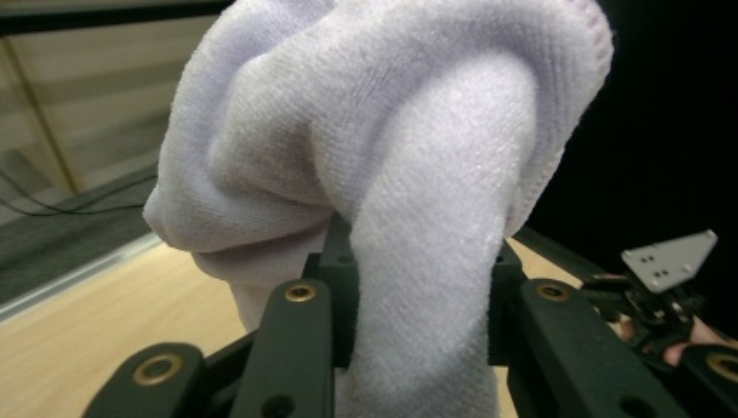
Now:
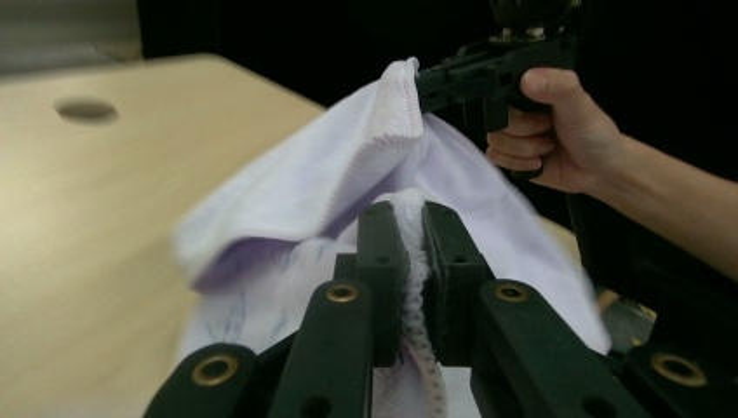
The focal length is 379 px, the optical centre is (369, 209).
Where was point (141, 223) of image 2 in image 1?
hidden
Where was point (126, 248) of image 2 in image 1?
hidden
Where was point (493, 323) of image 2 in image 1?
on the gripper
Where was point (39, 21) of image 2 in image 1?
hidden
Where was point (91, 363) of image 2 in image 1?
out of view
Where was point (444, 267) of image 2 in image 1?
on the gripper
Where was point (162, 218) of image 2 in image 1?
hidden
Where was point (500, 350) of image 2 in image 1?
on the gripper
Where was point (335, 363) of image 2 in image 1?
on the gripper
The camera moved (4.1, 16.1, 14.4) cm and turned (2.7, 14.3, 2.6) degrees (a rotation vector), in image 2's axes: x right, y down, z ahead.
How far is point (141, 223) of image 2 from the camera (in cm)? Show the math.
In image 1: hidden, so can't triangulate
Depth ≈ 28.3 cm
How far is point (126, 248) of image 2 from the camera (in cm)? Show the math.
In image 1: hidden, so can't triangulate
Depth ≈ 26.1 cm
